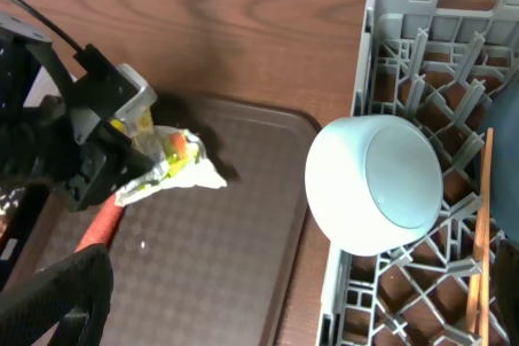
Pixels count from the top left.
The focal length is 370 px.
gripper tip distance to the white bowl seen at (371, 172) = 179 mm.
